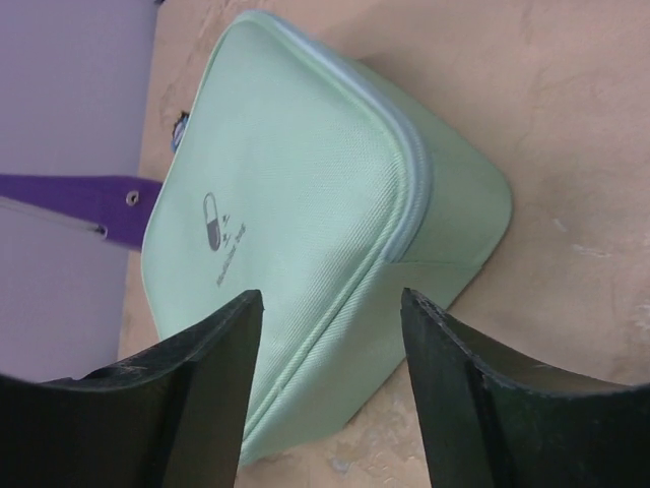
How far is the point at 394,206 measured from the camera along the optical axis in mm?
163

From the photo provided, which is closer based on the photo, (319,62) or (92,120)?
(319,62)

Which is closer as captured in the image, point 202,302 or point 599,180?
point 599,180

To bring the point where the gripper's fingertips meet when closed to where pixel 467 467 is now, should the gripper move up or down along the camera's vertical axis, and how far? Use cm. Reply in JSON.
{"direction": "down", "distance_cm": 2.6}

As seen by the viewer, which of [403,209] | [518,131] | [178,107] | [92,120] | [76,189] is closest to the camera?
[403,209]

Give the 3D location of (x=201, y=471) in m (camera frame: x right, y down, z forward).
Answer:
(-0.029, 0.048, 0.087)

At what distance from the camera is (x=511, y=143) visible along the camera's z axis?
221 mm

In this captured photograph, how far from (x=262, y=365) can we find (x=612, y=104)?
0.217 m

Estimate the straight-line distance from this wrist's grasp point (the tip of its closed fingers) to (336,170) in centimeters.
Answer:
6.4

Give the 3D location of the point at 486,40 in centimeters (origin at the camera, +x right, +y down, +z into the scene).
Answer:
(9.2, -12.6, 23.7)

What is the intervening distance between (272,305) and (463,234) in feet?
0.338

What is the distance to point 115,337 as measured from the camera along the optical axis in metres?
0.728

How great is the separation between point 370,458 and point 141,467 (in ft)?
0.794

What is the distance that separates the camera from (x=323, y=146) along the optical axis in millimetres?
191

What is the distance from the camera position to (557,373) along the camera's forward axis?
7.1 centimetres

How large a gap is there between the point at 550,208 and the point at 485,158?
45 mm

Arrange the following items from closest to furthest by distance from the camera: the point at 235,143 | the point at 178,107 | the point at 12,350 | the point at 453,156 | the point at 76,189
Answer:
the point at 453,156, the point at 235,143, the point at 76,189, the point at 178,107, the point at 12,350

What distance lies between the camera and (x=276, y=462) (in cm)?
34.7

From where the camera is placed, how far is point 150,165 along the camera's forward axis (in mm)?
646

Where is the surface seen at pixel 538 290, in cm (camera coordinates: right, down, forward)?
(10.6, 2.1, 20.5)

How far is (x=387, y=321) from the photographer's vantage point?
0.674 feet

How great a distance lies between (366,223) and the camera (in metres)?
0.170

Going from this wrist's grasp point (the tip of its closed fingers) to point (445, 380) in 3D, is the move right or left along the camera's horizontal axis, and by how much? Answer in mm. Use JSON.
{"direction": "right", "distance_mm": 28}

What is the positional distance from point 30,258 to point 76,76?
31.5 centimetres

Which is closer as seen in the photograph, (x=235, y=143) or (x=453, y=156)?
(x=453, y=156)

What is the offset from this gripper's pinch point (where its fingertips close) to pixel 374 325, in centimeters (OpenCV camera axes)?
(2.2, 2.0, 5.1)

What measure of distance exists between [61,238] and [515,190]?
0.714m
